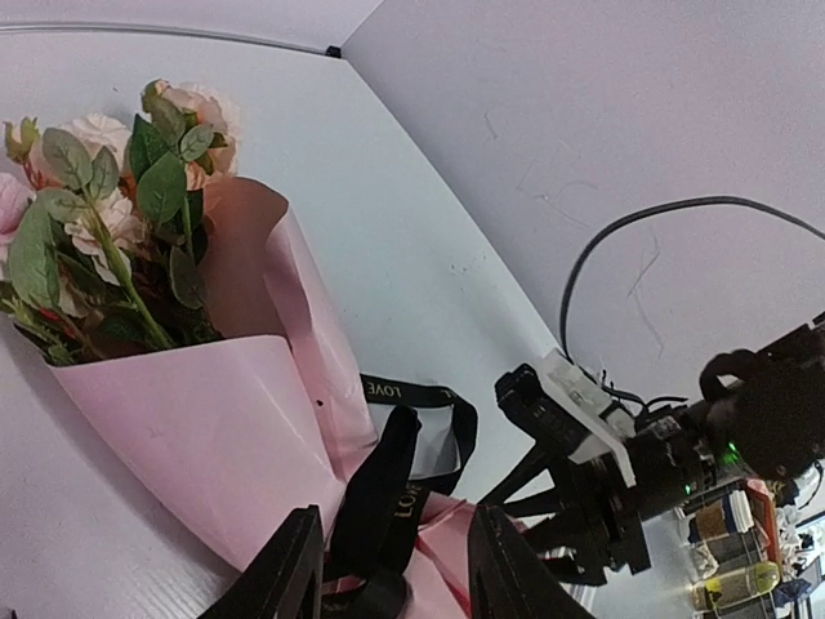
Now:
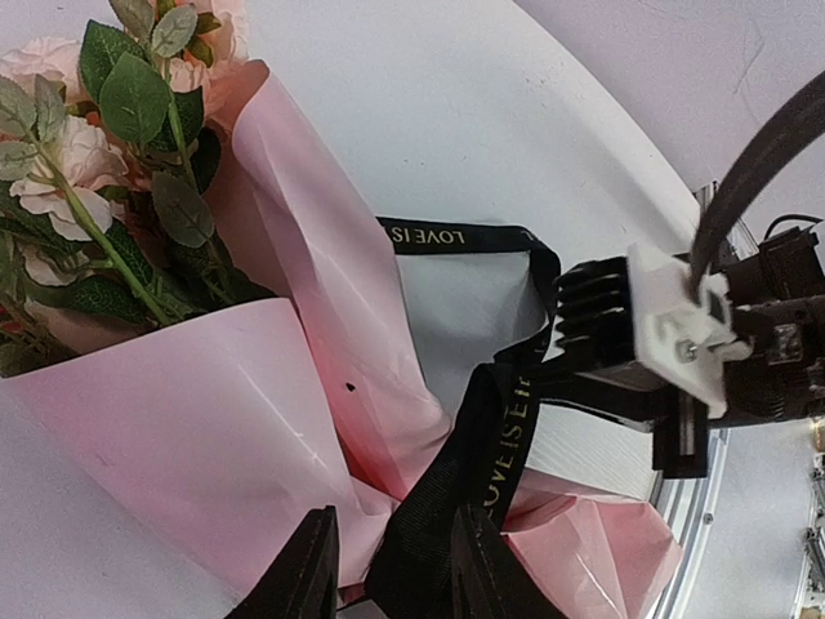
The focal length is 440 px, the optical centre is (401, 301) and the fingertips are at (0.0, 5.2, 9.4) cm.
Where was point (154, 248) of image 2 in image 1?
[156, 304]
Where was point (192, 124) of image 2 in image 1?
[194, 216]
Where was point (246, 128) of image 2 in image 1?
[282, 232]
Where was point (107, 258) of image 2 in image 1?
[132, 301]
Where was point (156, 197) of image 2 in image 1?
[172, 266]
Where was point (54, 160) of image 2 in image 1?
[101, 216]
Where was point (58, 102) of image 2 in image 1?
[114, 173]
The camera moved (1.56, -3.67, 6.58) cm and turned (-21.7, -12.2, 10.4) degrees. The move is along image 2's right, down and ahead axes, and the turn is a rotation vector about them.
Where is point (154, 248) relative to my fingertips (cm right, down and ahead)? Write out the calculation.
Same point in image 1: (156, 304)
Lens distortion: significant, but it mostly cancels in the depth
Corrected for the turn = (156, 304) rotated by (21.7, 12.2, -10.4) degrees = (248, 173)
Parallax in x = 248 - 154 = 94 px
Pixels from centre = 248 - 401 = -153 px
Depth = (focal length × move right - pixels from centre × move ahead) / parallax = (440 × 1.56 - (-153) × 6.58) / 94 = (686.4 - (-1006.74)) / 94 = 1693.14 / 94 = 18.0 cm
Right of the camera ≈ -11.4 cm
Down from the camera ≈ -2.5 cm
Offset = (right, down, depth) - fingertips = (-11.4, -2.5, 18.0) - (0.0, 5.2, 9.4) = (-11.4, -7.7, 8.6) cm
If I closed now, would that point be between the fingertips? no
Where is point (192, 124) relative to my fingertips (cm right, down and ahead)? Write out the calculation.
Same point in image 1: (194, 216)
Lens distortion: too large to triangulate
Estimated depth ≈ 18.8 cm
Right of the camera ≈ -10.3 cm
Down from the camera ≈ -8.7 cm
Offset = (right, down, depth) - fingertips = (-10.3, -8.7, 18.8) - (0.0, 5.2, 9.4) = (-10.3, -13.9, 9.4) cm
If I closed now, would that point be between the fingertips? no
